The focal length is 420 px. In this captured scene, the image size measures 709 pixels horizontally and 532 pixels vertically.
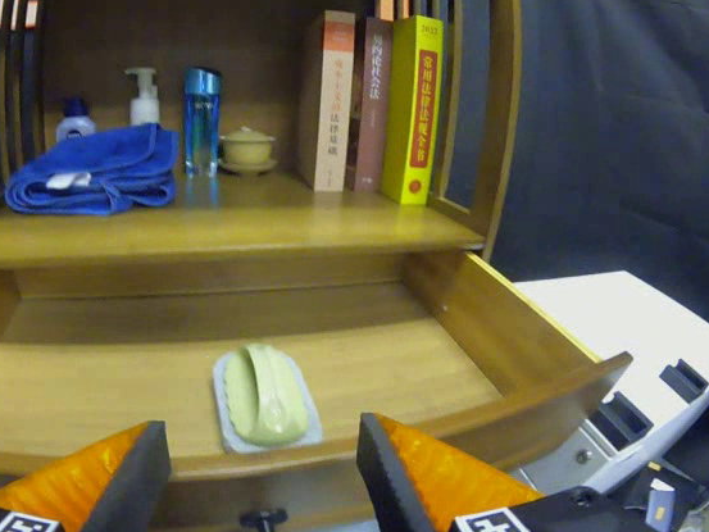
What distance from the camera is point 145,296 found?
0.458 m

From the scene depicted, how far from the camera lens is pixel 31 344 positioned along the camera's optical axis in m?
0.333

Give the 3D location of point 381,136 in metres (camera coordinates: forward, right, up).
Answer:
(0.554, 0.043, 0.203)

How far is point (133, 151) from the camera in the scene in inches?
16.47

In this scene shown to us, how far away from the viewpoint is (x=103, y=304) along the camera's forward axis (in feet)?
1.397

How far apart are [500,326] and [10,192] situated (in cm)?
55.7

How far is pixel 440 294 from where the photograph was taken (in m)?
0.507

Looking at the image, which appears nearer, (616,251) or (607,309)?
(607,309)

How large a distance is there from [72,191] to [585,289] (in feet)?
2.765

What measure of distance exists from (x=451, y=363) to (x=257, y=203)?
30.6 cm

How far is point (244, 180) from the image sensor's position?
0.581m

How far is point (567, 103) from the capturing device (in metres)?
1.062

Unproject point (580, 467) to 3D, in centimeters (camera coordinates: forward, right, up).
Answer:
(34.2, 25.3, -23.4)

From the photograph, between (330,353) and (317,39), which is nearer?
(330,353)

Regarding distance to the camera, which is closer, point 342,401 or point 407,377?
point 342,401

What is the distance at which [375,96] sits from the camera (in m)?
0.524

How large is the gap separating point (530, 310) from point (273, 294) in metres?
0.303

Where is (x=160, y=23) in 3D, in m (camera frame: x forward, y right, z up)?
(0.505, -0.280, 0.447)

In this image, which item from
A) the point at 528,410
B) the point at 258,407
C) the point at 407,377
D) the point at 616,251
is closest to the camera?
the point at 528,410

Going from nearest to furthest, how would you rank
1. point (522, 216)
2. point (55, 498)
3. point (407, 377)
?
point (55, 498) < point (407, 377) < point (522, 216)

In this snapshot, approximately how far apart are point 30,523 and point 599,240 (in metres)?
1.628

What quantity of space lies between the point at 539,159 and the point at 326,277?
0.897 metres

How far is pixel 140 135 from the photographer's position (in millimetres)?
439
